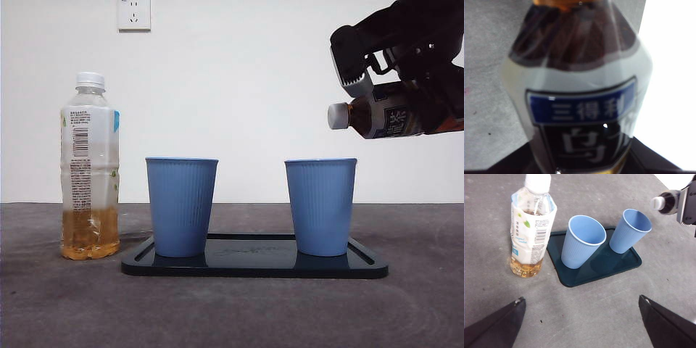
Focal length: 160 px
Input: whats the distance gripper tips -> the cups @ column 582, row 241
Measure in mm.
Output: Roughly 197 millimeters.
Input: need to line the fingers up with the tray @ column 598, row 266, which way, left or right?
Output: Right.
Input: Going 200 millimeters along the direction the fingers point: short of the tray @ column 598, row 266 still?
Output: Yes.
